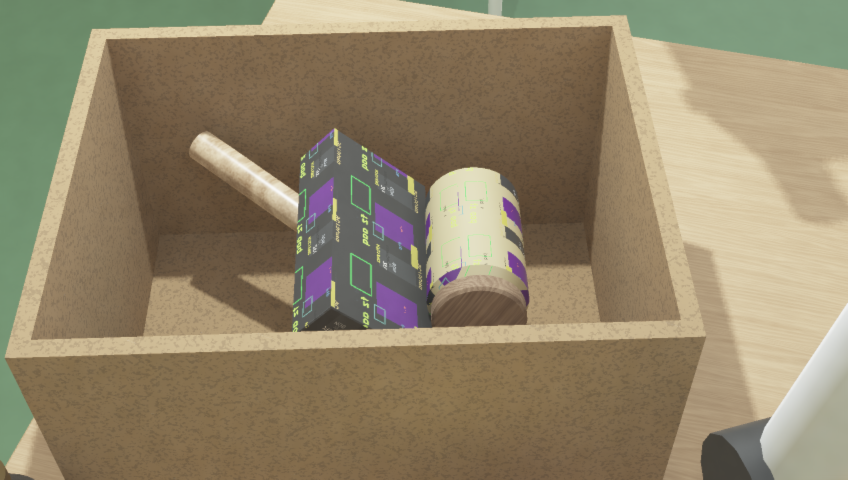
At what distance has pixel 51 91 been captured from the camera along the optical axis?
2323 mm

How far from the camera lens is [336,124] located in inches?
35.17

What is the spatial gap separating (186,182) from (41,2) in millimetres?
1794

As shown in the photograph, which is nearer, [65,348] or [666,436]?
[65,348]

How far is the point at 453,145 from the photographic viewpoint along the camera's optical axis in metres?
0.915

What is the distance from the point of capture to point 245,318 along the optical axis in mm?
922

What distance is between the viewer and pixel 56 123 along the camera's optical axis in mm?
2257

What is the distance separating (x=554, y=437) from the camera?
71.5 cm

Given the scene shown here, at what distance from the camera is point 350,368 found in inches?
25.59

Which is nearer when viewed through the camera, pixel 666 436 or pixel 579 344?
pixel 579 344

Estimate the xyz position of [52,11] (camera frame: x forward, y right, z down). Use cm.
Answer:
(250.5, -83.6, -51.4)

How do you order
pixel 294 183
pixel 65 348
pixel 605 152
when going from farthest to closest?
pixel 294 183 → pixel 605 152 → pixel 65 348

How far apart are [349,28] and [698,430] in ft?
1.324

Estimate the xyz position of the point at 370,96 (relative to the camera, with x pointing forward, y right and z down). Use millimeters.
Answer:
(872, -42, -112)

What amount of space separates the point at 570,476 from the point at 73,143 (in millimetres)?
403

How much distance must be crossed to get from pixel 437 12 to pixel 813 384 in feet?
2.502

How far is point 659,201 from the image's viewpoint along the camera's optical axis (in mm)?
709

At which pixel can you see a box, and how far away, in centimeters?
(358, 242), 76.4 centimeters
